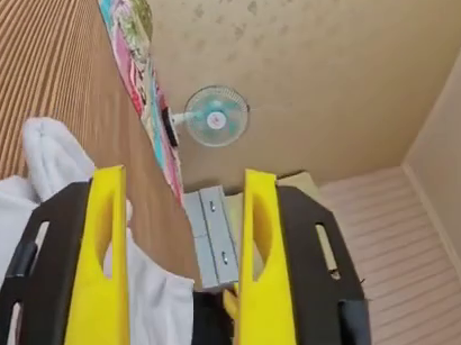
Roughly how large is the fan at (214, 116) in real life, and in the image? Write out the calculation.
True size ≈ 39.6 cm
Opposite edges: (193, 138), (239, 93)
Size in the image = √((239 − 193)² + (138 − 93)²) = 64 px
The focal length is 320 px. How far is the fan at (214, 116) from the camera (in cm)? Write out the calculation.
Distance = focal length × true size / size in the image = 320 × 39.6 / 64 = 198.0 cm
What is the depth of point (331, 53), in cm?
202.7
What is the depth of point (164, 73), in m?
1.951
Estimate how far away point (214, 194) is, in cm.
297.1
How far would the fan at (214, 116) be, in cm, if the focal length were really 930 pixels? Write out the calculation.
Distance = focal length × true size / size in the image = 930 × 39.6 / 64 = 575.4 cm
